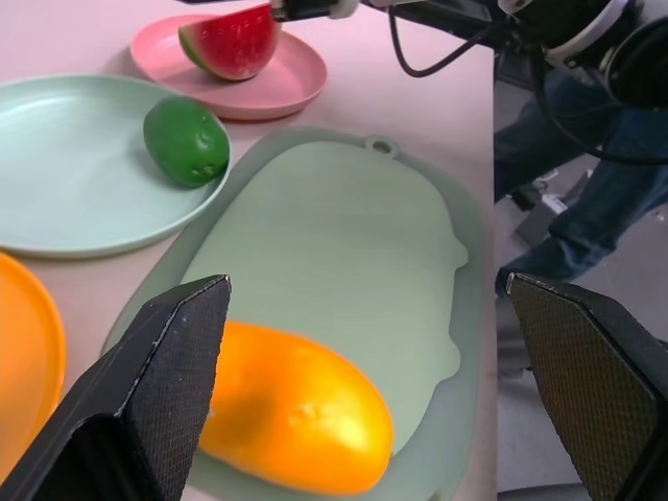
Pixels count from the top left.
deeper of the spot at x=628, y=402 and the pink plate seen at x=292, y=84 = The pink plate seen at x=292, y=84
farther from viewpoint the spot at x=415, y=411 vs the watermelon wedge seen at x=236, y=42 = The watermelon wedge seen at x=236, y=42
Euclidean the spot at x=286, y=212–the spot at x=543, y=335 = 7.8 inches
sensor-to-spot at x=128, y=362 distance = 2.4 inches
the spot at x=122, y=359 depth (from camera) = 2.4 inches
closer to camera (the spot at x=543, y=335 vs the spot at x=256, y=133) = The spot at x=543, y=335
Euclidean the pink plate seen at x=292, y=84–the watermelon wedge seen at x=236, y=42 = 2.5 inches
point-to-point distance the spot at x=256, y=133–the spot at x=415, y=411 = 9.3 inches
